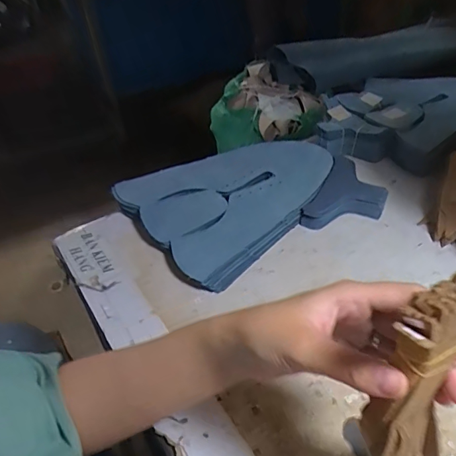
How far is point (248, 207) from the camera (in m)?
0.590
